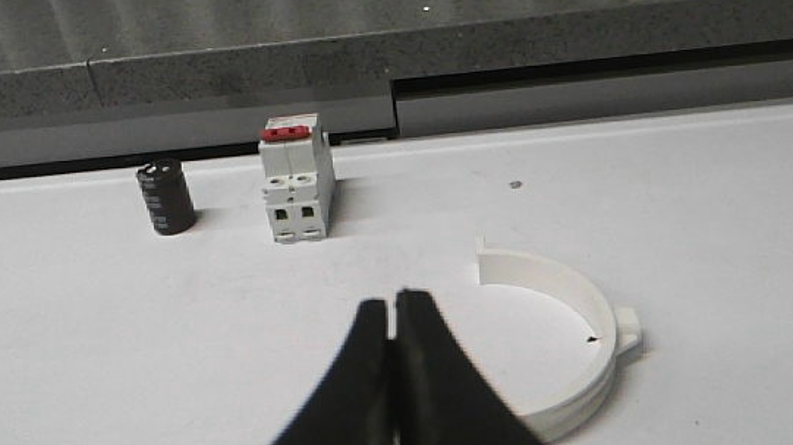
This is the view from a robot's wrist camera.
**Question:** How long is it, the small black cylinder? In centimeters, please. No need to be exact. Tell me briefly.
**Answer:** About 5 cm, I think.

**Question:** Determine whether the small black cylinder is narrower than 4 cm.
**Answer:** yes

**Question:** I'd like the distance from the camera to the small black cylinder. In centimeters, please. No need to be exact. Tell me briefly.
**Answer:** Close to 49 cm.

